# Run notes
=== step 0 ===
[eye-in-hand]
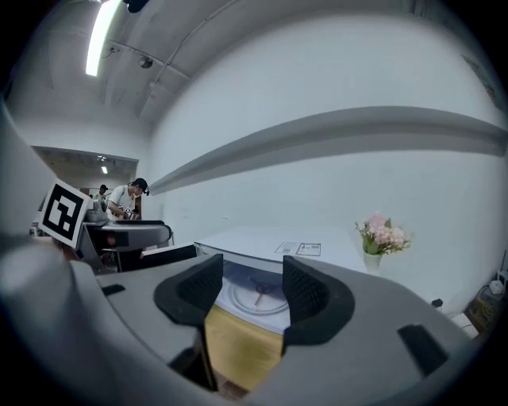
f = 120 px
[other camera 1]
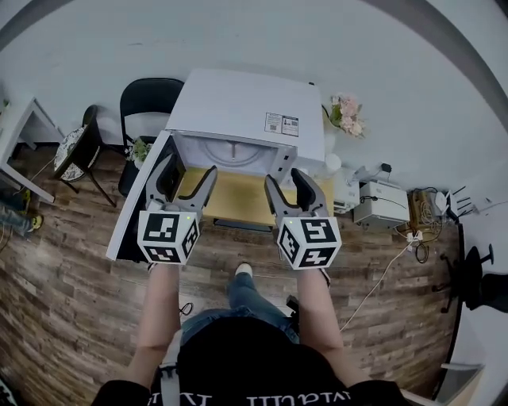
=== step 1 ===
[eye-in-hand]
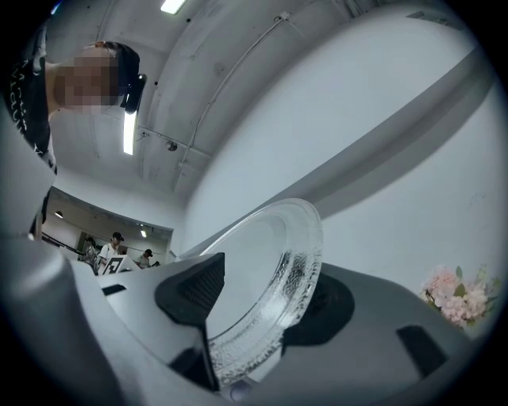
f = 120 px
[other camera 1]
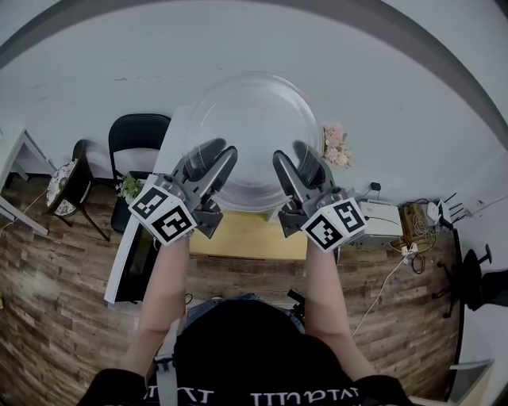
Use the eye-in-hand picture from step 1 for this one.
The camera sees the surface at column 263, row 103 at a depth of 1128 millimeters.
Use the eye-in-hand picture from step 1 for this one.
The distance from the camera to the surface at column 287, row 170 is 592 millimeters.
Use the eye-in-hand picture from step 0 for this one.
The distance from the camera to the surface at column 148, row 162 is 2007 millimeters.
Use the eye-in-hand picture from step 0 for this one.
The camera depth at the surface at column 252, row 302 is 310 millimeters.
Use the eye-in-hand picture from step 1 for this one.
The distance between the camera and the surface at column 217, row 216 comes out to 1127 millimeters.
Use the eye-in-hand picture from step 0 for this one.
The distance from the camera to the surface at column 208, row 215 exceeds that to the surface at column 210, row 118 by 210 millimeters.
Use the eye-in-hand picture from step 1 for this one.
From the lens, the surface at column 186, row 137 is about 1951 millimeters away.
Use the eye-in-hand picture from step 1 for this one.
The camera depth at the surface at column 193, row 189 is 2724 millimeters.
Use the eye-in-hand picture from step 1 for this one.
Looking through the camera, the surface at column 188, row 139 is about 2000 millimeters away.
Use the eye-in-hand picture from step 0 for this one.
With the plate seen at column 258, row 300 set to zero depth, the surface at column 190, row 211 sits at 908 millimeters.
